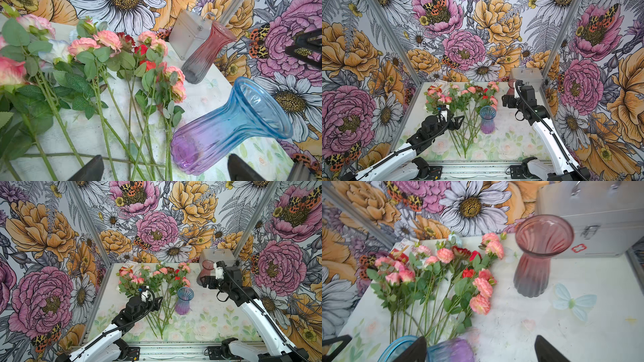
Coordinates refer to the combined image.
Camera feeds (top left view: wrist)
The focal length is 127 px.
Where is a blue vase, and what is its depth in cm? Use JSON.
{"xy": [225, 125], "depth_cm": 20.8}
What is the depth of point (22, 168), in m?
0.194
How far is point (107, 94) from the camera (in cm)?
33.5
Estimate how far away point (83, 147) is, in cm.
24.4
